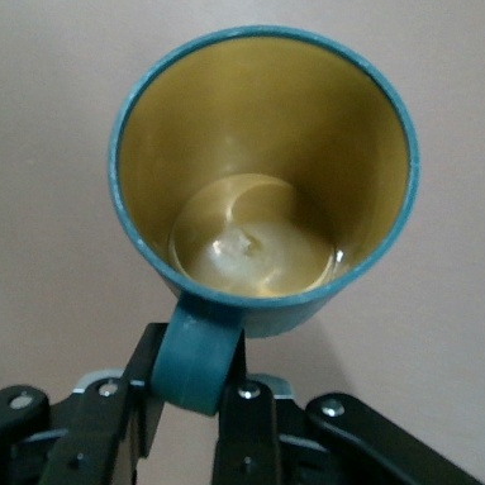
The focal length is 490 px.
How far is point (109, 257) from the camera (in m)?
0.326
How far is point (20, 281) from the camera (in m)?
0.330
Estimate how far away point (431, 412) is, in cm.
27.4
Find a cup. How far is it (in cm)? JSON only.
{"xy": [264, 150], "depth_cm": 17.9}
